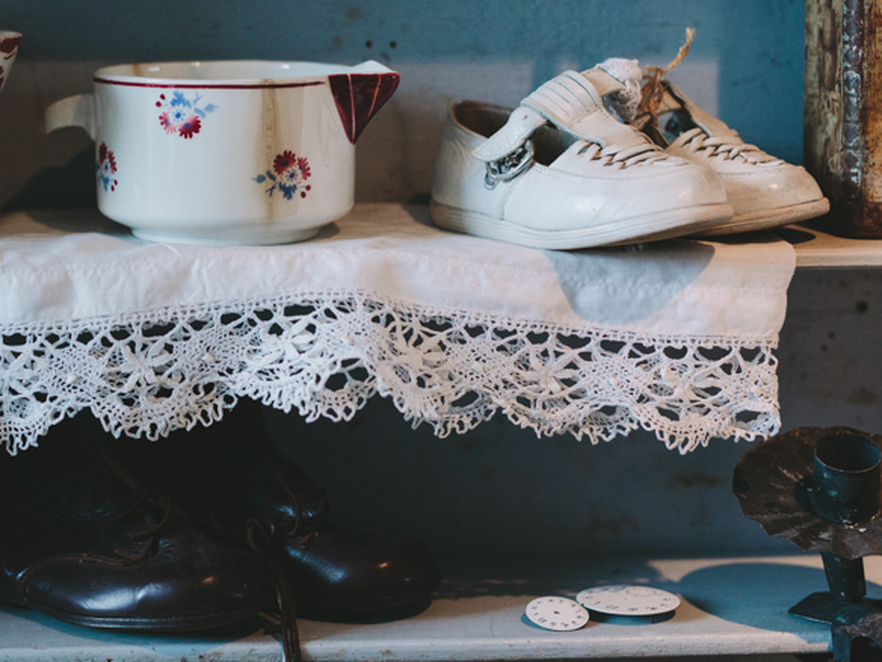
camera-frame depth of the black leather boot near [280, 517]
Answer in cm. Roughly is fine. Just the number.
73

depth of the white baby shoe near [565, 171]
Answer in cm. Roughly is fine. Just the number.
69

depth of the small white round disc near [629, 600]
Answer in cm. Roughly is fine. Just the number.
75

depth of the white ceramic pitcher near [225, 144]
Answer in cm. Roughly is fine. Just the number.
68

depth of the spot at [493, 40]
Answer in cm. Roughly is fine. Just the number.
81

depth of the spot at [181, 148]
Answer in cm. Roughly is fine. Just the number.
68

